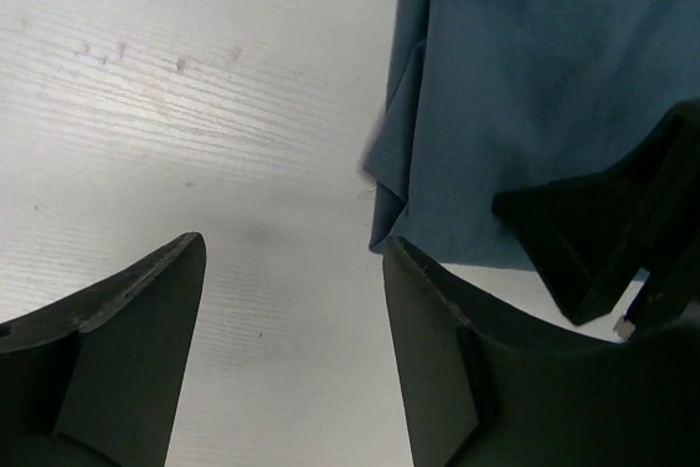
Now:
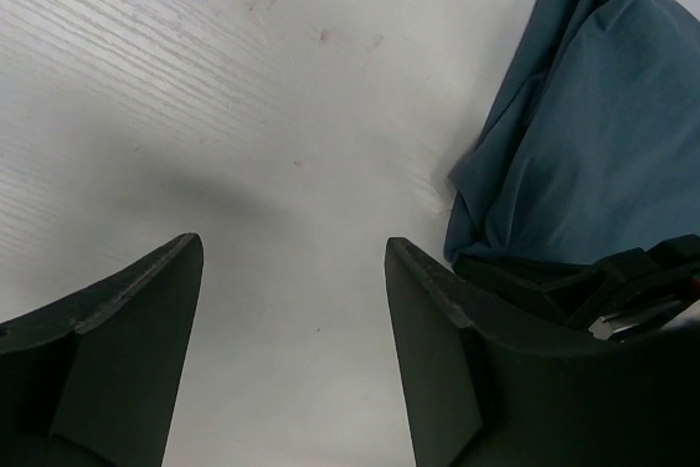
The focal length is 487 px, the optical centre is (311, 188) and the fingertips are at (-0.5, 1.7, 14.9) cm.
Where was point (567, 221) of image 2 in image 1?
[503, 175]
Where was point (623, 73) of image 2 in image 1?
[507, 10]
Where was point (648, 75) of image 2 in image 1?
[535, 2]
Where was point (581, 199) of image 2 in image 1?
[513, 149]
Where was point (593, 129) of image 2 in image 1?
[497, 75]
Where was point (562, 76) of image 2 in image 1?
[437, 35]
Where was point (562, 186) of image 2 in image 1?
[480, 141]
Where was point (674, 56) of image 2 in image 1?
out of view
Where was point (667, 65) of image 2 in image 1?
out of view
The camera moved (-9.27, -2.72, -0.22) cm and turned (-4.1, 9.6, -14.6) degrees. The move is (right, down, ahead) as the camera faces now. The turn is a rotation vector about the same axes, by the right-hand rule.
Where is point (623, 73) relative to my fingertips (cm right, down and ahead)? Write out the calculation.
Match in image 1: (507, 10)
Lens distortion: small
Corrected for the turn = (507, 10) rotated by (4.1, -9.6, 14.6) degrees = (462, 25)
Shift in x = 462 − 623 = -161 px
Pixels from centre = 462 − 311 = 151 px
Depth = (focal length × move right − pixels from centre × move ahead) ÷ shift = (487 × (-9.27) − 151 × (-0.22)) ÷ (-161) = (-4514.49 − (-33.22)) ÷ (-161) = -4481.27 ÷ (-161) = 27.8 cm
Right of the camera ≈ 18.1 cm
Down from the camera ≈ -6.7 cm
Offset = (right, down, depth) − fingertips = (18.1, -6.7, 27.8) − (-0.5, 1.7, 14.9) = (18.6, -8.4, 12.9) cm
If I closed now, would that point be between the fingertips? no
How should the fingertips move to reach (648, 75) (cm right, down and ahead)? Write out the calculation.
Match in image 1: (535, 2)
Lens distortion: small
Corrected for the turn = (535, 2) rotated by (4.1, -9.6, 14.6) degrees = (489, 26)
Shift in x = 489 − 648 = -159 px
Pixels from centre = 489 − 311 = 178 px
Depth = (focal length × move right − pixels from centre × move ahead) ÷ shift = (487 × (-9.27) − 178 × (-0.22)) ÷ (-159) = (-4514.49 − (-39.16)) ÷ (-159) = -4475.33 ÷ (-159) = 28.1 cm
Right of the camera ≈ 19.8 cm
Down from the camera ≈ -6.7 cm
Offset = (right, down, depth) − fingertips = (19.8, -6.7, 28.1) − (-0.5, 1.7, 14.9) = (20.3, -8.4, 13.2) cm
If I closed now, would that point be between the fingertips? no
